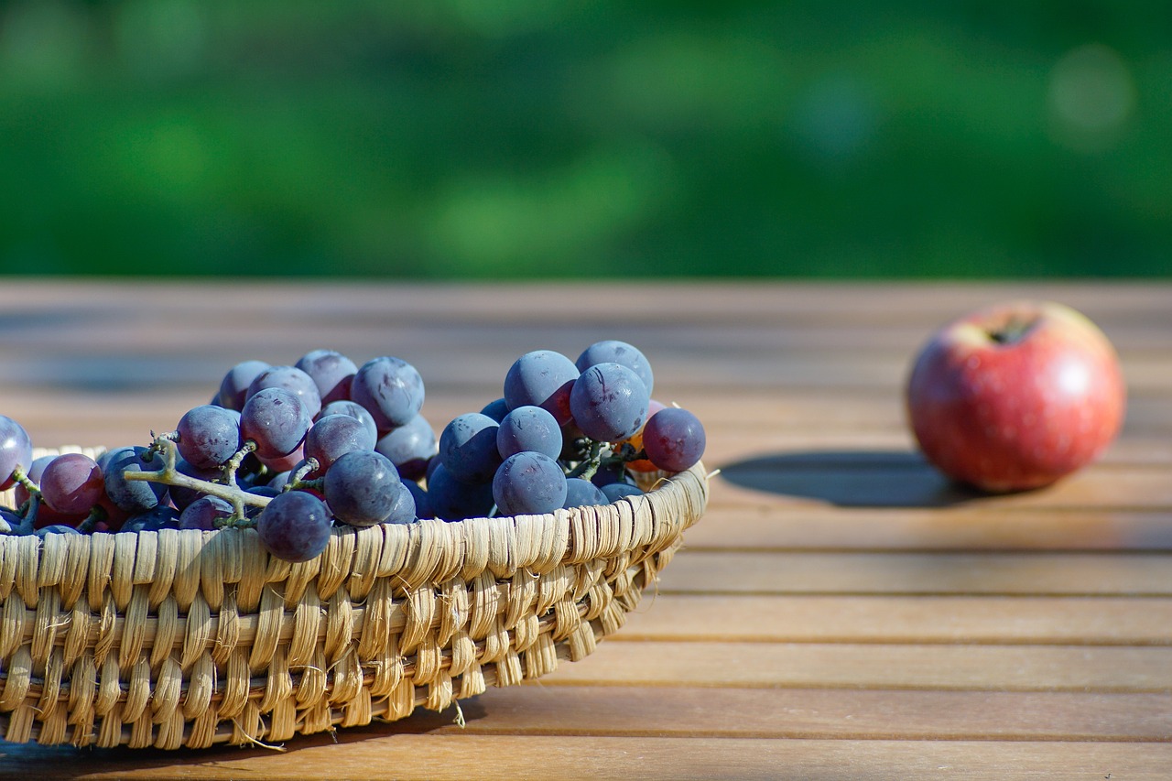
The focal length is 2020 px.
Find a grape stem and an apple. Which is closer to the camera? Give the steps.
Grape stem: pixel (204, 484), depth ≈ 45.7 cm
Apple: pixel (1016, 396), depth ≈ 69.1 cm
Depths: 45.7 < 69.1
Closer: grape stem
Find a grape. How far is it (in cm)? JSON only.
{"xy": [608, 402], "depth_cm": 49.3}
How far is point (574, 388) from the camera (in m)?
0.499
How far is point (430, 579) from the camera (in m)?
0.467
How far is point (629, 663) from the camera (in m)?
0.547
